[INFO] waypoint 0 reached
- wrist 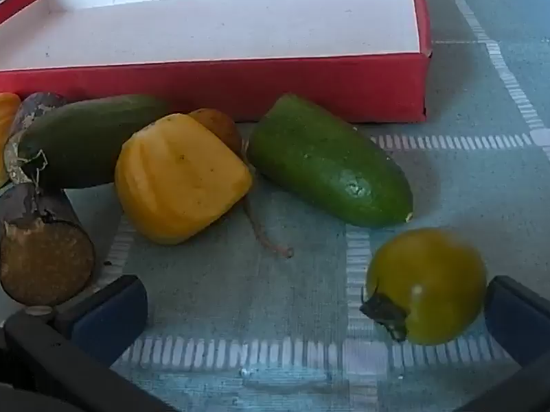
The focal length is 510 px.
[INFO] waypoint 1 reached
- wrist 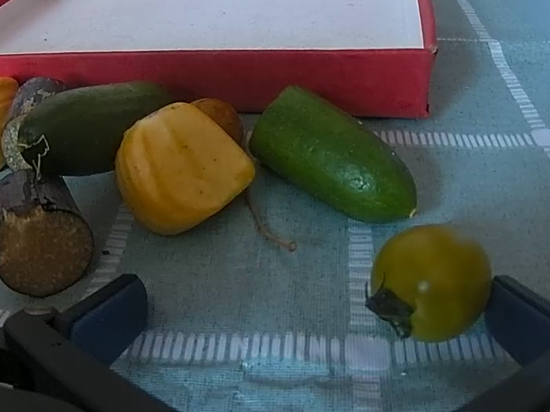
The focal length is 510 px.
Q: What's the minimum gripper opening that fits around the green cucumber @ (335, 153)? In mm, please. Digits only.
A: 31
